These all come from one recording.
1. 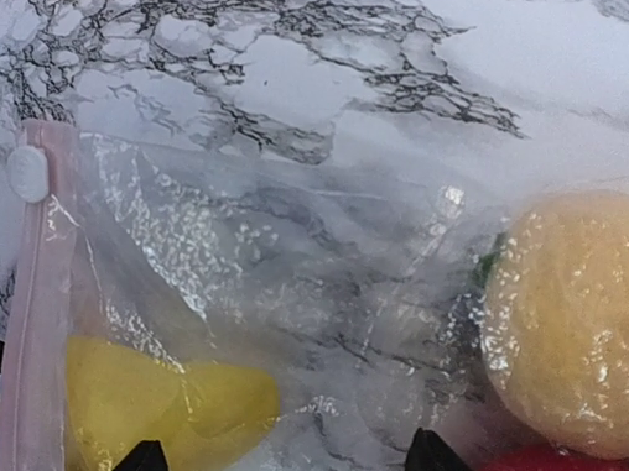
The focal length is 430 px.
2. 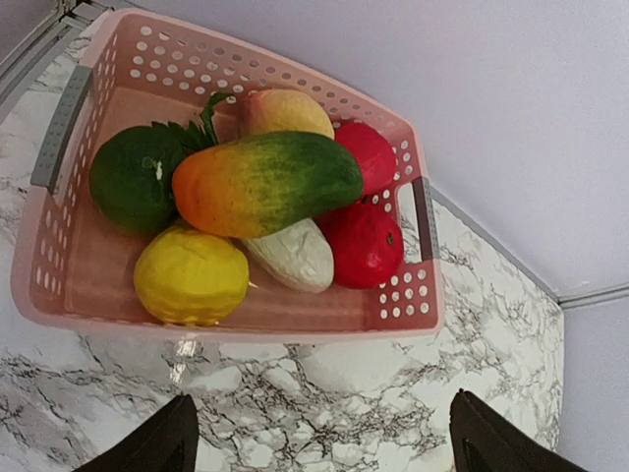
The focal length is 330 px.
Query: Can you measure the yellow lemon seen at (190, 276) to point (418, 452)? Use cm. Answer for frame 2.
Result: Roughly 32.3 centimetres
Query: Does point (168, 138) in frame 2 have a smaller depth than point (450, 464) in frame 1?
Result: Nope
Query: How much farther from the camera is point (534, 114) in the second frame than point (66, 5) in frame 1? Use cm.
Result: 10.0 centimetres
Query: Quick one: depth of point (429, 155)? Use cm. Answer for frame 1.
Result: Roughly 16.1 centimetres
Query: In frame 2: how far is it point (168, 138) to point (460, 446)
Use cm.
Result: Roughly 22.5 centimetres
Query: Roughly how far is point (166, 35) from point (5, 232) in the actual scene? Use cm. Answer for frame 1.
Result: Roughly 13.1 centimetres
